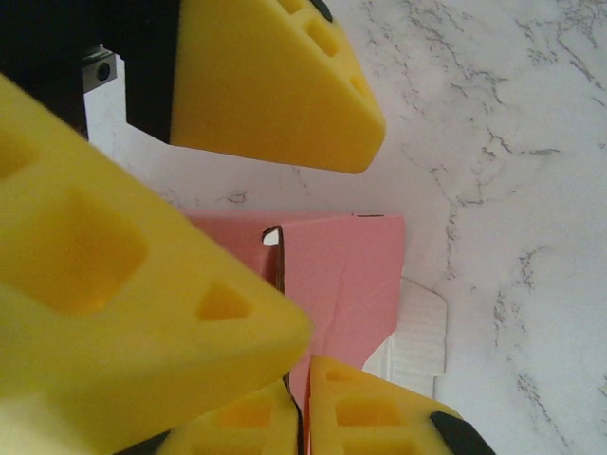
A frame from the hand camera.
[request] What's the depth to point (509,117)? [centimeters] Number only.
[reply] 16.6
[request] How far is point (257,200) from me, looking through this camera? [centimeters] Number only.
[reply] 21.3
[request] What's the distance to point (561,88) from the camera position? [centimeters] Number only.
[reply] 16.0
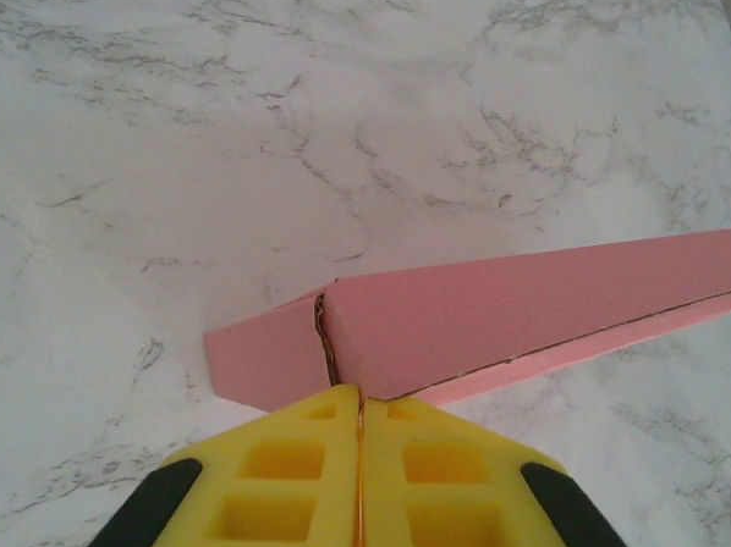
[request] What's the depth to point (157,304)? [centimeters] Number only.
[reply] 20.0
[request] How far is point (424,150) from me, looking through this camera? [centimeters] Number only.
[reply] 28.5
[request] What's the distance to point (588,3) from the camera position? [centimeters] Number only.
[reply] 40.0
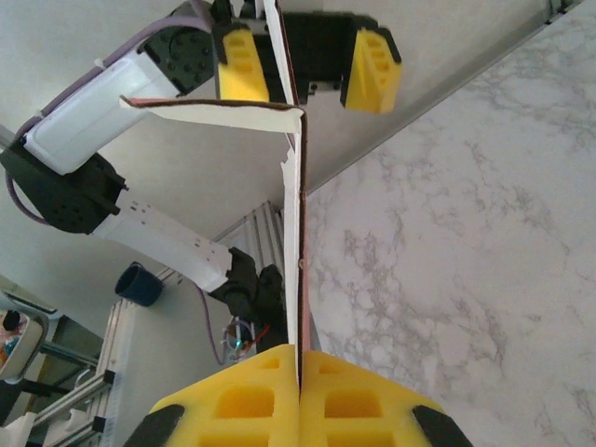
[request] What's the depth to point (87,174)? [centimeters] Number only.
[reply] 43.8
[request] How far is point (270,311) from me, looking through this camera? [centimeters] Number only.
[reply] 64.8
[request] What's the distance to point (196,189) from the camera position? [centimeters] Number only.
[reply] 84.7
